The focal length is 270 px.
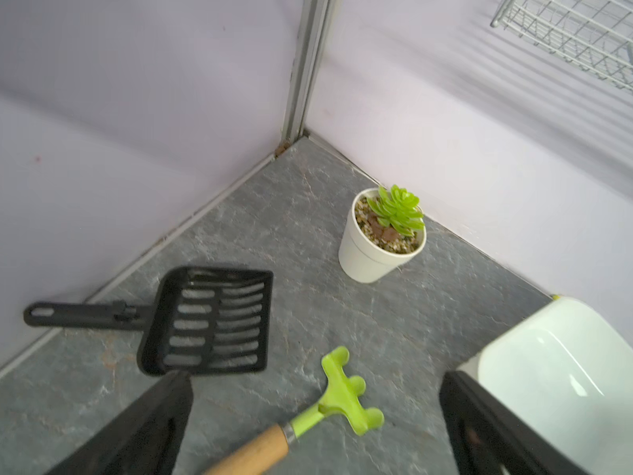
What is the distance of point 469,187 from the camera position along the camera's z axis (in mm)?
436

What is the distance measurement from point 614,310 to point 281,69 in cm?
62.0

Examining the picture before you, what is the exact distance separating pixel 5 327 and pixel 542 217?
0.64 metres

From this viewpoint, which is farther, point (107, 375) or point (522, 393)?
point (522, 393)

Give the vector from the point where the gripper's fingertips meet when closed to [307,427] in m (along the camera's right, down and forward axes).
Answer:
(-0.006, 0.114, 0.151)

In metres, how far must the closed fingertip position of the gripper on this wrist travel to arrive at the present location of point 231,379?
0.20

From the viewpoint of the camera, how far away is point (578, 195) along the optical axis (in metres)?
0.37

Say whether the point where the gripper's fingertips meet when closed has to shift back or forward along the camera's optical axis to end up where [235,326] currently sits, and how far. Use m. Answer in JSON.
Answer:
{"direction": "forward", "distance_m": 0.186}

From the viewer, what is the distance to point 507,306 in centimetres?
40.8

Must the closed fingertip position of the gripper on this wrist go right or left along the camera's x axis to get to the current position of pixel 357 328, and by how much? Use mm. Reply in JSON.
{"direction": "right", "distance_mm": 51}

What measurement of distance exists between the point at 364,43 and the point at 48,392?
52.9 centimetres

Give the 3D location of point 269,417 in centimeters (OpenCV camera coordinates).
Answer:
(-4.5, 15.9, 25.4)

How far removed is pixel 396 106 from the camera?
42.6 cm

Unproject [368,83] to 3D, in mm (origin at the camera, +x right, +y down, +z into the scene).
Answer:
(83, -232, 428)

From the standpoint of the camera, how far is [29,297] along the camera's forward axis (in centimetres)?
22.7

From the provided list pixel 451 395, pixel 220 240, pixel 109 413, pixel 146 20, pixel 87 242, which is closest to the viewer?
pixel 451 395

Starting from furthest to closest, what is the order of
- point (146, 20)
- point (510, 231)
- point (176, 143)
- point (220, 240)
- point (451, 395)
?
point (510, 231) → point (220, 240) → point (176, 143) → point (146, 20) → point (451, 395)

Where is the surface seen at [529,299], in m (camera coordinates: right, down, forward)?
(0.333, 0.091, 0.426)

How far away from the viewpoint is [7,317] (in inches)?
8.57

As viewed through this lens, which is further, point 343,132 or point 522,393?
point 343,132

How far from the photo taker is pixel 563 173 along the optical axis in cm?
36.4

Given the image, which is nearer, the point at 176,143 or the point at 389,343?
the point at 176,143

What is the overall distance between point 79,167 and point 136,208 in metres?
0.07

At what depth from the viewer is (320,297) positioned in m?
0.34

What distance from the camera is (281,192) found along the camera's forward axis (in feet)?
1.36

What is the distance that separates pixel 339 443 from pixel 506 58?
17.70 inches

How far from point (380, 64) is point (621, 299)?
49.5cm
